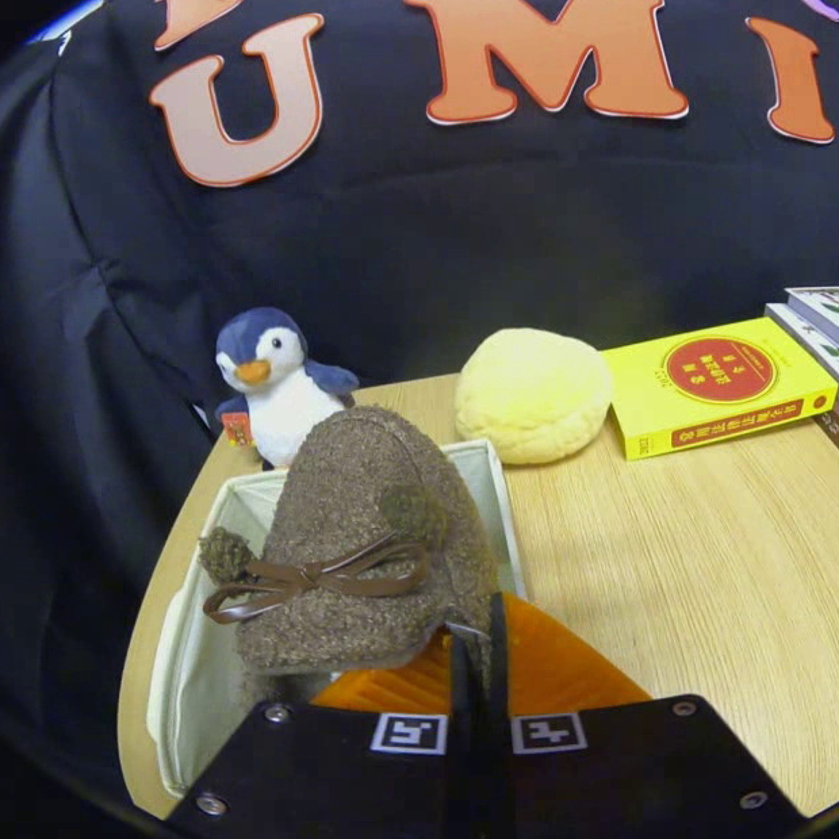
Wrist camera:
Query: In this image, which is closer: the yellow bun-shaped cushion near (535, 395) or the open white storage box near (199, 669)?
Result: The open white storage box
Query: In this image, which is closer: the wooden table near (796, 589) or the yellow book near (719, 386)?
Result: The wooden table
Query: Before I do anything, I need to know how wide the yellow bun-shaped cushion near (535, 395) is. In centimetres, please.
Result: 15.3cm
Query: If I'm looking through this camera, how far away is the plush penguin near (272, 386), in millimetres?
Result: 440mm
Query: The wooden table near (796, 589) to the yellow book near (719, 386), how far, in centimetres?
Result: 26.1cm
